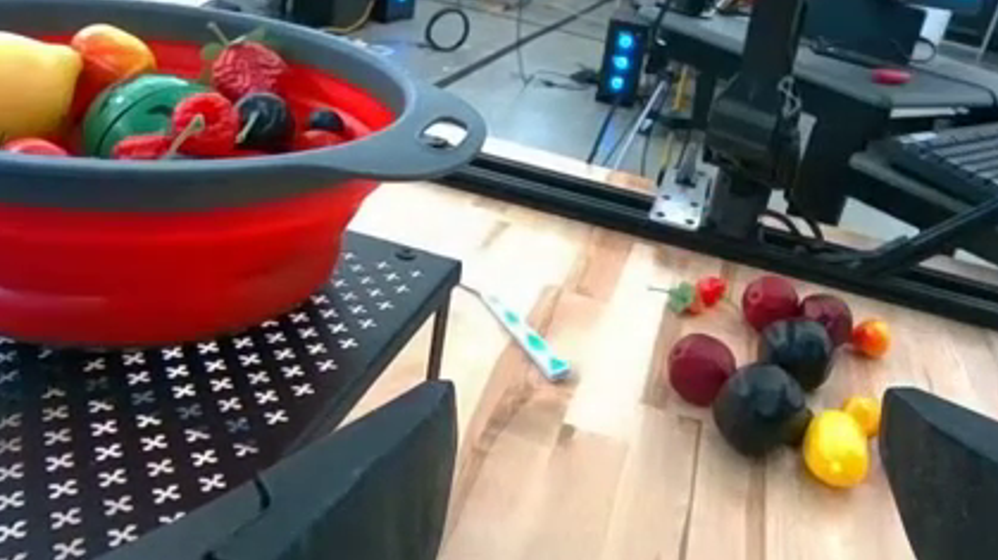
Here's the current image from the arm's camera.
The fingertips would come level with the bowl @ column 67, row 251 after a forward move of 9.0 cm.
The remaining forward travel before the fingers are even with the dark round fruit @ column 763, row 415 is 29.6 cm.
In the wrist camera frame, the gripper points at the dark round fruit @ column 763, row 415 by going down.
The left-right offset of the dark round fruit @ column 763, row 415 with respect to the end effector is 8.2 cm to the right.
